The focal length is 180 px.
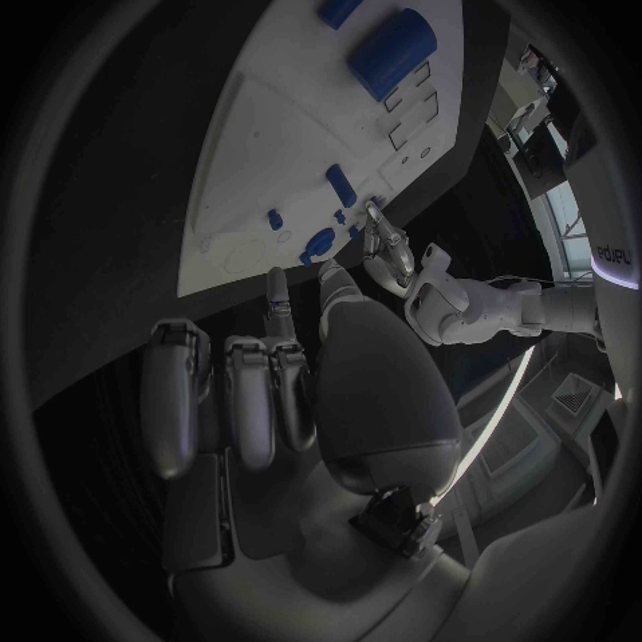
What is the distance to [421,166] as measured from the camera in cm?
26.7

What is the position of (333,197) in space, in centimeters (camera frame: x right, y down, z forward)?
(1.7, -13.2, 21.9)

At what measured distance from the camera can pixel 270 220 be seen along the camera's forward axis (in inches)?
6.52

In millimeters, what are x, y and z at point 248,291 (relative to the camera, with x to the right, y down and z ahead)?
(-147, -48, 348)

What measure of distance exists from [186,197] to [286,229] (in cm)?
13.9

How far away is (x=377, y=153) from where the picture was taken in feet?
0.622

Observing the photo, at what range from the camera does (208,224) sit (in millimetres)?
126

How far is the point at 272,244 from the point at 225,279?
8.3 cm

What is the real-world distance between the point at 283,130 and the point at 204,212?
78mm

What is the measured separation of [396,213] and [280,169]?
45.8 centimetres

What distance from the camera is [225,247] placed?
186 millimetres

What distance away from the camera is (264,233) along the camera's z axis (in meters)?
0.213

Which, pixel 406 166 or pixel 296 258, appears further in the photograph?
pixel 296 258

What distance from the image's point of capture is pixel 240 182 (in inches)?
4.51

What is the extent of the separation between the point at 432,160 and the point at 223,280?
1.375 feet

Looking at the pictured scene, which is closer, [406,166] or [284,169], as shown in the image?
[284,169]

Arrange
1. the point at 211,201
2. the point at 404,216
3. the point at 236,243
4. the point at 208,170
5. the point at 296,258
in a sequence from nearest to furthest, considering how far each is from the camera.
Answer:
the point at 208,170, the point at 211,201, the point at 236,243, the point at 296,258, the point at 404,216

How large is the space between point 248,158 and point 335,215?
0.646 ft

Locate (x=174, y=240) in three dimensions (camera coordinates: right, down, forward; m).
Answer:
(-0.142, -0.063, 0.134)

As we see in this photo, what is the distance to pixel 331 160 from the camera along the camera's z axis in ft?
0.491

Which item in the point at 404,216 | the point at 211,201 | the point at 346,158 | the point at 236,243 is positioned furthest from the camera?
the point at 404,216

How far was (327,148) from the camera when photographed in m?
0.134

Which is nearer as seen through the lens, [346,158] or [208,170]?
[208,170]
